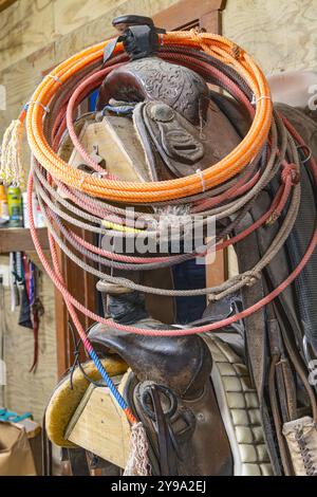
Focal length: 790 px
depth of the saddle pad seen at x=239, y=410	162 cm
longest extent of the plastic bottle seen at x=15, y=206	18 cm
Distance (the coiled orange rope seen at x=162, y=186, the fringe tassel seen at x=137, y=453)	52 cm
